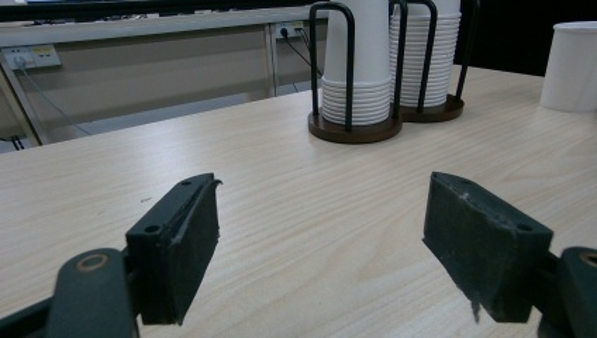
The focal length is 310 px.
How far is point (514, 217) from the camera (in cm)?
7.0
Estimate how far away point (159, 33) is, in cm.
141.2
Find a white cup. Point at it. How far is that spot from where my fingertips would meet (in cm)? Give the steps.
Where the fingertips would meet: at (324, 189), depth ≈ 11.4 cm
White cup: at (569, 95), depth ≈ 35.5 cm
Ahead = object depth − fingertip depth = 35.5 − 11.4 = 24.1 cm
Right of the fingertips ≈ 30.7 cm
Down from the fingertips ≈ -9.4 cm
Straight-line distance = √(ahead² + right² + down²) = √(24.1² + 30.7² + (-9.4)²) = 40.1 cm
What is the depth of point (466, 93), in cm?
44.9
